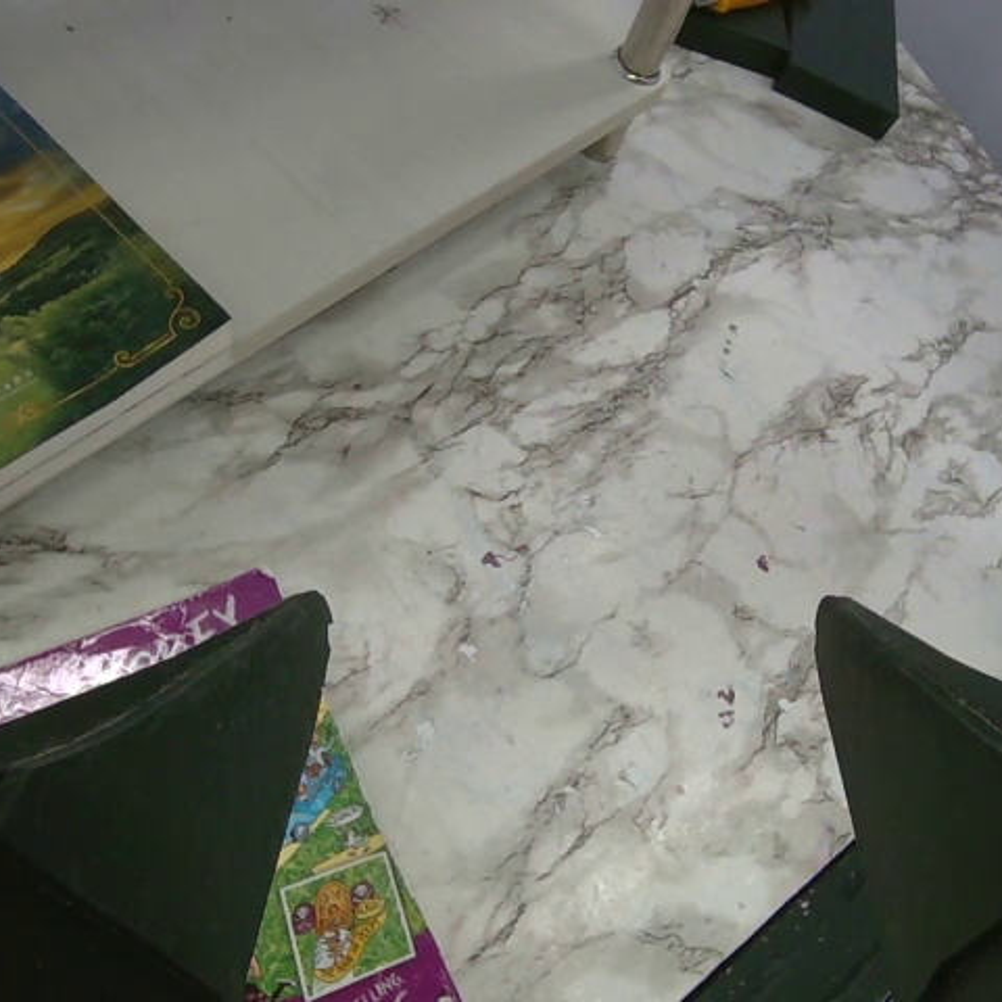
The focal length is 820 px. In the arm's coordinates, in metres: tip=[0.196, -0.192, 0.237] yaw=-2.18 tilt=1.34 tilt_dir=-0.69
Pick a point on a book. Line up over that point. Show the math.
Book: at (343, 934)
Spot straight below the gripper: (398, 780)
Gap right in the image ~ -0.017 m
Gap up in the image ~ -0.057 m
Image right, in the arm's axes = (cos(yaw), sin(yaw)) = (cos(-2.18), sin(-2.18)) = (-0.572, -0.820)
Image up, in the arm's axes = (-sin(yaw), cos(yaw)) = (0.820, -0.572)
Move = gap right * image right + gap up * image up = -0.017 * (-0.572, -0.820) + (-0.057) * (0.820, -0.572) = (-0.037, 0.047) m
Goal = tip + move = (0.196, -0.192) + (-0.037, 0.047) = (0.159, -0.145) m
Length of the move = sqrt((-0.037)**2 + 0.047**2) = 0.060 m
Lined up before the move (within 0.02 m)? 0.060 >= 0.02, so no
